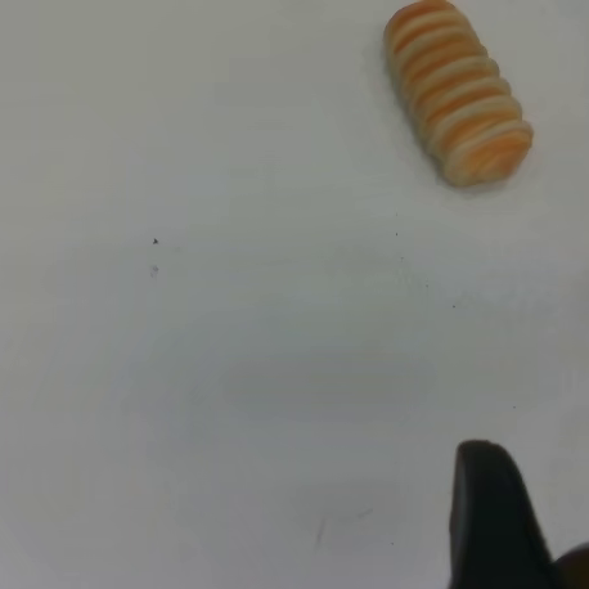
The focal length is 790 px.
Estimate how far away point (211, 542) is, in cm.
42.1
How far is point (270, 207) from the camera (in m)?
0.519
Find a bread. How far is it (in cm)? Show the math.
Position in the image: (467, 115)
Edge pixels: (411, 115), (498, 69)
Span in the image = √((498 − 411)² + (115 − 69)²) = 98 px
Physical span ≈ 6.2 cm
Distance from the camera = focal length × physical span ÷ span in the image = 790 × 6.2 ÷ 98 = 50.0 cm
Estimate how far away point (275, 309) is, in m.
0.485
